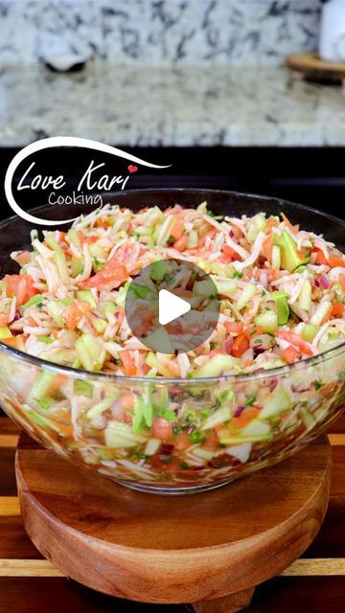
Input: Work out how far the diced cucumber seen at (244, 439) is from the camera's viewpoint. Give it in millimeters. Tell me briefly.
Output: About 835 millimeters.
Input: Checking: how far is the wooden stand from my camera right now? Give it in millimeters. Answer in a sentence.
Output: It's 872 millimeters away.
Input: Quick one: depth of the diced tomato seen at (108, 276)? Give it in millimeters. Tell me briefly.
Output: 994 millimeters.
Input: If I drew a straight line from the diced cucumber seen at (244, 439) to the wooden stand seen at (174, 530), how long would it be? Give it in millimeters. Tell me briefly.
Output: Around 98 millimeters, point to point.
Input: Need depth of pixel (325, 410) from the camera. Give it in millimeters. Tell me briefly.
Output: 869 millimeters.
